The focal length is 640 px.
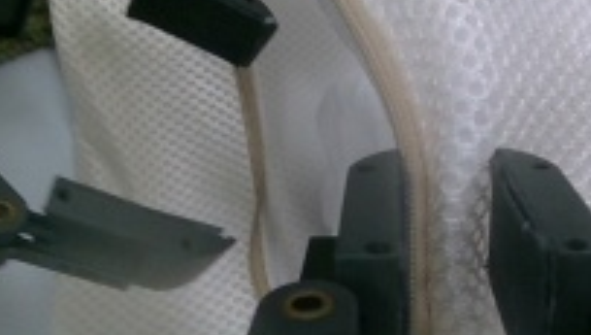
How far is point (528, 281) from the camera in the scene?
7.4cm

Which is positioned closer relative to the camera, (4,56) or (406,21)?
(406,21)

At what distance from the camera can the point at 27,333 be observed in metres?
0.230

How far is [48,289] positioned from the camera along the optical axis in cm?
23.8

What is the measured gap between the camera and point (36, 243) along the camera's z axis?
140 millimetres

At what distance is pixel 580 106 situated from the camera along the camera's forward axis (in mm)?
114

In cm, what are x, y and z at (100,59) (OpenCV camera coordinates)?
(-7.4, -4.2, 25.9)

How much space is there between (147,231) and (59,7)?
0.157 m

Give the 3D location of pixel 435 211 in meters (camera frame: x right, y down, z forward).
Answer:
(0.022, 0.007, 0.095)

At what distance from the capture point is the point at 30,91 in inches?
11.26

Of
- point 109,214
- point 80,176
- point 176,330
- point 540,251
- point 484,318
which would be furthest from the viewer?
point 80,176

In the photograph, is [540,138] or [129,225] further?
[129,225]

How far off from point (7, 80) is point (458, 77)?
0.788ft

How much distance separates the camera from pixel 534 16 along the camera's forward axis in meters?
0.120

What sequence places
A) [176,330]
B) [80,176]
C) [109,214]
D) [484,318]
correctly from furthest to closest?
[80,176] → [176,330] → [109,214] → [484,318]

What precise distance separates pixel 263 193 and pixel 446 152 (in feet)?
0.411

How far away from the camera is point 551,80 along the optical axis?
0.114 metres

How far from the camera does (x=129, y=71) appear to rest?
252 millimetres

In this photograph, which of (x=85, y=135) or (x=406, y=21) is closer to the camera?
(x=406, y=21)

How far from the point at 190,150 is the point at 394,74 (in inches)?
5.52

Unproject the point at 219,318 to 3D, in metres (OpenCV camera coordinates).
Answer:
(-0.025, 0.052, 0.222)

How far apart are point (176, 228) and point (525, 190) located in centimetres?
9.4

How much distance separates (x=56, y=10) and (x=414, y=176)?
8.67 inches
